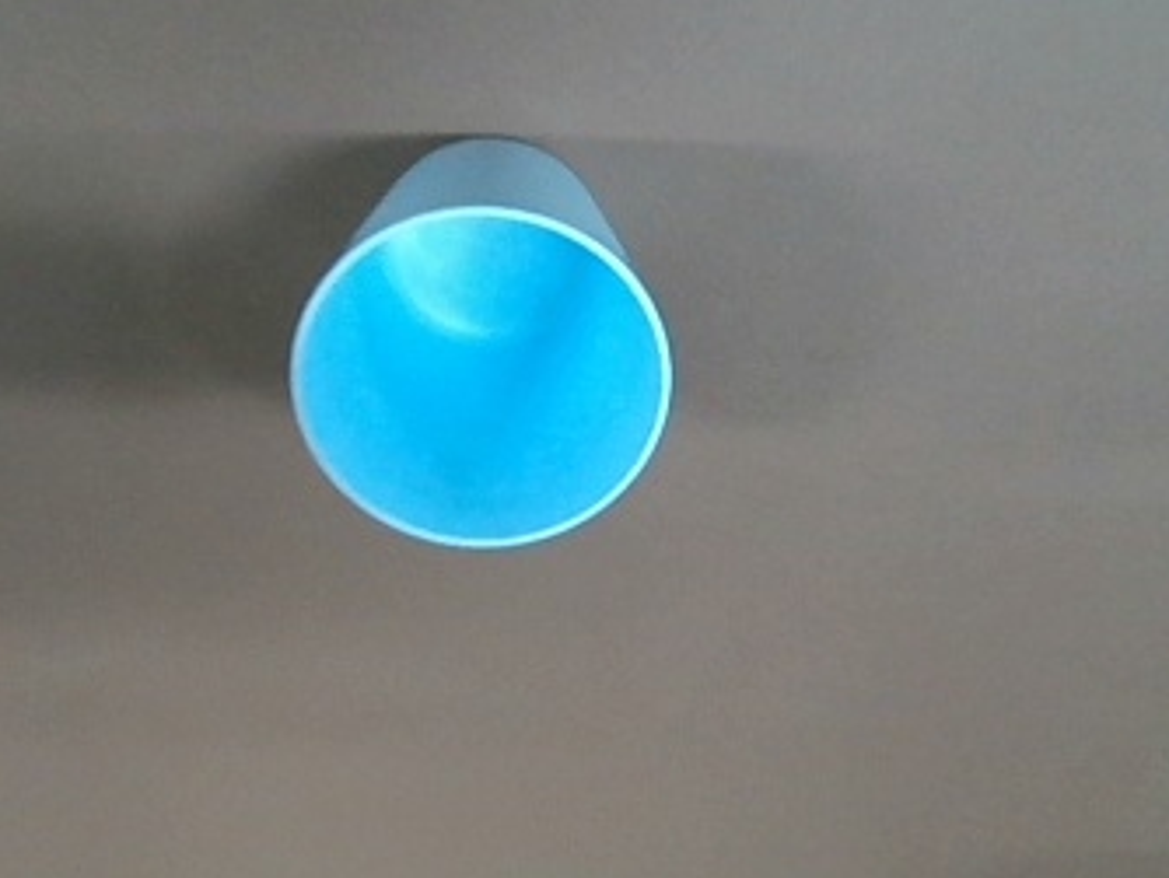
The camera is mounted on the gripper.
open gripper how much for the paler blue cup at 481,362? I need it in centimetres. Around 7.8 cm across.
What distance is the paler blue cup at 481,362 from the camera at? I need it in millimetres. Close to 358 mm.
